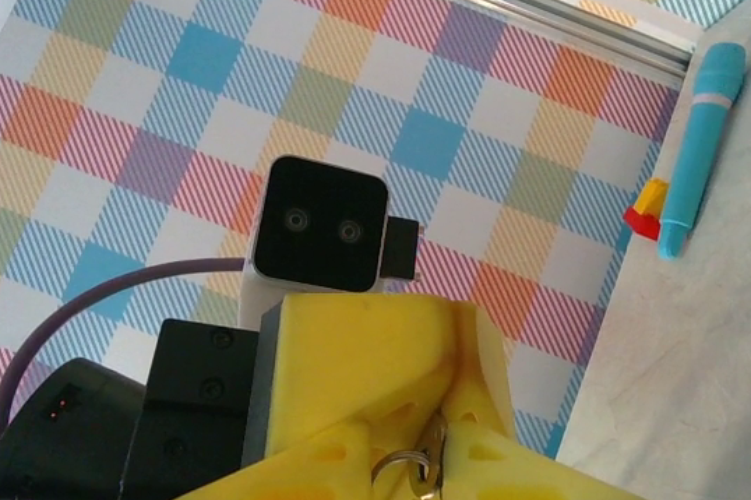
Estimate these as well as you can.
The gripper's vertical error to the key located at [405, 476], expressed in its own frame, is 0.005m down.
The key located at [405, 476] has a depth from the camera of 0.095m.
